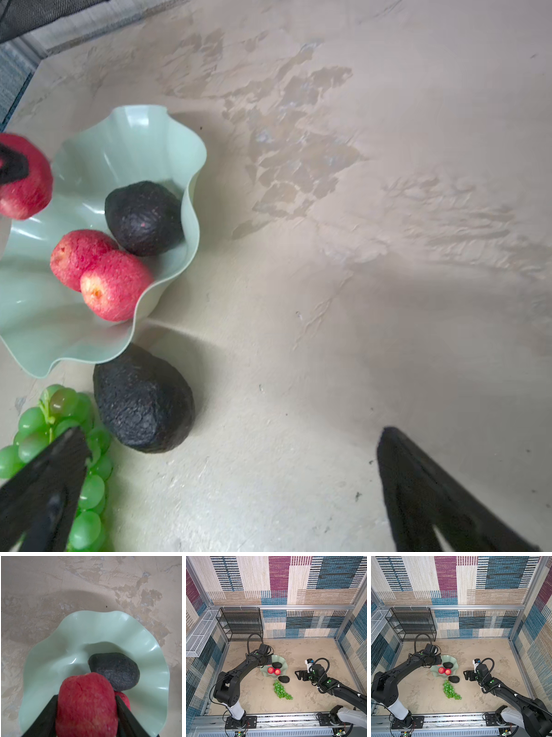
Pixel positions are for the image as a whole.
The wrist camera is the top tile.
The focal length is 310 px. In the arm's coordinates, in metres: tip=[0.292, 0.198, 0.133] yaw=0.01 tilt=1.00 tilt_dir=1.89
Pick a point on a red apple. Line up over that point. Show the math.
Red apple: pixel (19, 195)
Going straight down, the gripper lands at: (313, 443)
Error right in the image ≈ -0.176 m
Error up in the image ≈ 0.158 m
Image right, in the arm's axes = (cos(yaw), sin(yaw)) = (cos(0.01), sin(0.01)) = (1.000, 0.010)
Image up, in the arm's axes = (-sin(yaw), cos(yaw)) = (-0.010, 1.000)
Move = error right * image right + error up * image up = -0.176 * (1.000, 0.010) + 0.158 * (-0.010, 1.000) = (-0.178, 0.156) m
Goal = tip + move = (0.292, 0.198) + (-0.178, 0.156) = (0.114, 0.354) m
Distance to move = sqrt((-0.178)^2 + 0.156^2) = 0.237 m
Already lined up (within 0.02 m)? 0.237 >= 0.02, so no
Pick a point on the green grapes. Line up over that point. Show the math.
Green grapes: pixel (31, 423)
Going straight down, the gripper lands at: (313, 443)
Error right in the image ≈ -0.181 m
Error up in the image ≈ 0.013 m
Image right, in the arm's axes = (cos(yaw), sin(yaw)) = (cos(0.01), sin(0.01)) = (1.000, 0.010)
Image up, in the arm's axes = (-sin(yaw), cos(yaw)) = (-0.010, 1.000)
Move = error right * image right + error up * image up = -0.181 * (1.000, 0.010) + 0.013 * (-0.010, 1.000) = (-0.181, 0.011) m
Goal = tip + move = (0.292, 0.198) + (-0.181, 0.011) = (0.111, 0.209) m
Distance to move = sqrt((-0.181)^2 + 0.011^2) = 0.181 m
Already lined up (within 0.02 m)? 0.181 >= 0.02, so no
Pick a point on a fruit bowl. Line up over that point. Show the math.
Fruit bowl: pixel (24, 344)
Going straight down, the gripper lands at: (313, 443)
Error right in the image ≈ -0.205 m
Error up in the image ≈ 0.067 m
Image right, in the arm's axes = (cos(yaw), sin(yaw)) = (cos(0.01), sin(0.01)) = (1.000, 0.010)
Image up, in the arm's axes = (-sin(yaw), cos(yaw)) = (-0.010, 1.000)
Move = error right * image right + error up * image up = -0.205 * (1.000, 0.010) + 0.067 * (-0.010, 1.000) = (-0.206, 0.065) m
Goal = tip + move = (0.292, 0.198) + (-0.206, 0.065) = (0.086, 0.263) m
Distance to move = sqrt((-0.206)^2 + 0.065^2) = 0.216 m
Already lined up (within 0.02 m)? 0.216 >= 0.02, so no
